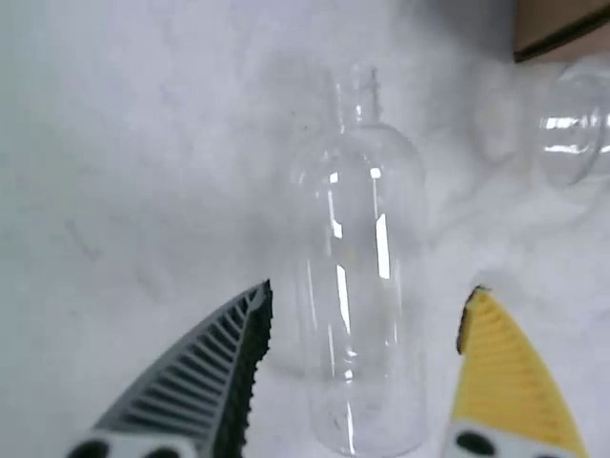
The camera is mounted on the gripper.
point (539, 185) range from camera - 15.1 cm.
est. distance point (123, 307) to point (250, 63) - 10.0 cm.
point (393, 45) / point (233, 197) distance - 7.5 cm.
point (393, 45) depth estimate - 14.4 cm.
